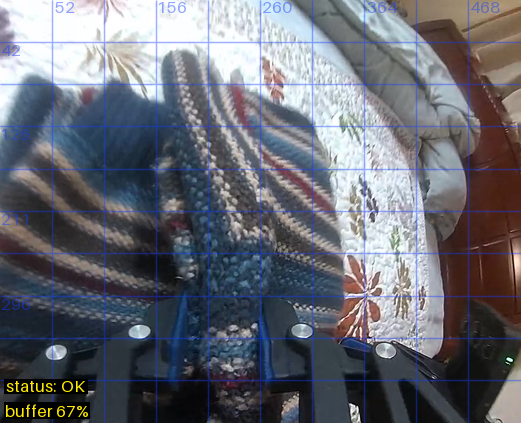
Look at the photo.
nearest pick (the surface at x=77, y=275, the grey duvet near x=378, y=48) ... surface at x=77, y=275
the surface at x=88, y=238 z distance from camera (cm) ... 14
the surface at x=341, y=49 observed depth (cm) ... 72
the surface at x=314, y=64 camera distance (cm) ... 55
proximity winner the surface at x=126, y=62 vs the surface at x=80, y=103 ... surface at x=80, y=103
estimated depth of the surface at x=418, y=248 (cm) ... 70
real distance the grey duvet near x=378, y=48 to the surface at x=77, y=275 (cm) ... 89
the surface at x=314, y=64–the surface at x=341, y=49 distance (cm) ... 28
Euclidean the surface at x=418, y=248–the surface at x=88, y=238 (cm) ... 79
